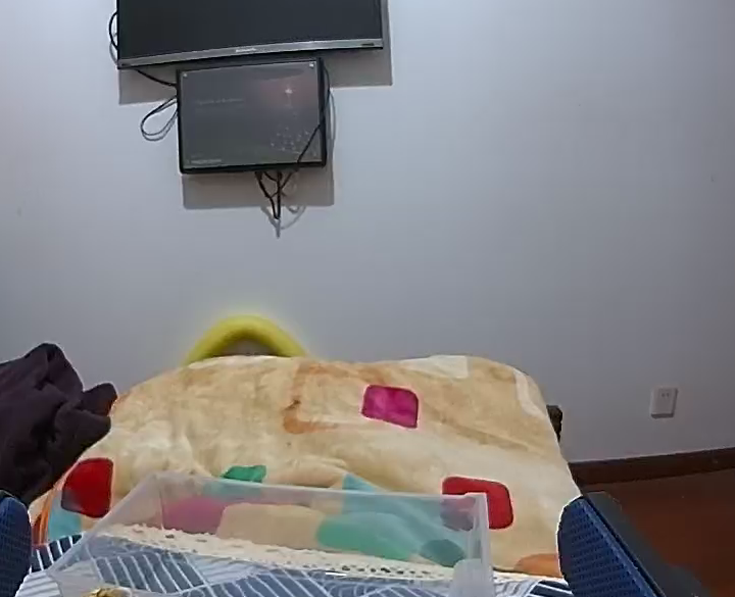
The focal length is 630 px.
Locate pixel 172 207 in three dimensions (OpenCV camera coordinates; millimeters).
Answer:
(-534, -255, 1673)

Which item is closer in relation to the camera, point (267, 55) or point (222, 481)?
point (222, 481)

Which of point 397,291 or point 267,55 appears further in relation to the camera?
point 397,291

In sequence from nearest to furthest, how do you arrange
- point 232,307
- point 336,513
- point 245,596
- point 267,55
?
point 245,596 → point 336,513 → point 267,55 → point 232,307

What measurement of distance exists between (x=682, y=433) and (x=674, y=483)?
0.161 meters

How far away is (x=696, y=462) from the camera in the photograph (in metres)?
1.828

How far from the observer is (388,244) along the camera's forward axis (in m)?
1.702

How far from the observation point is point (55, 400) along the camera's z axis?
859mm

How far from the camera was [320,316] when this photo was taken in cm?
173.3

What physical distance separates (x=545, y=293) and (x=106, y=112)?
1.334 meters

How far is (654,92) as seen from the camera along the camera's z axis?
5.374 ft

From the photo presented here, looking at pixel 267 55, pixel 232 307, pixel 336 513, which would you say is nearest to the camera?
pixel 336 513

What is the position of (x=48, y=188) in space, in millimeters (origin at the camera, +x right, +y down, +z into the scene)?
(-917, -332, 1651)

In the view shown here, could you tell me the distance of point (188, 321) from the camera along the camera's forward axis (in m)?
1.728

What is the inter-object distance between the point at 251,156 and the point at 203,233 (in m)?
0.263

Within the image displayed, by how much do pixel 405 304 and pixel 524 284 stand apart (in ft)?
1.108

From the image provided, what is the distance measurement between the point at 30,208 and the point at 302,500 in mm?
1590

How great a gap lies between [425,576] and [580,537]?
0.369 m

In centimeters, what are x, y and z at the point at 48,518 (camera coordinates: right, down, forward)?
(-41.1, 28.8, 71.2)

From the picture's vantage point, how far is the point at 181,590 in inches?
16.13

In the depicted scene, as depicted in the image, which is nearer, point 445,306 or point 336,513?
point 336,513

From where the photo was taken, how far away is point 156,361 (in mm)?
1745

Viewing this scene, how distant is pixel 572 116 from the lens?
1648 millimetres
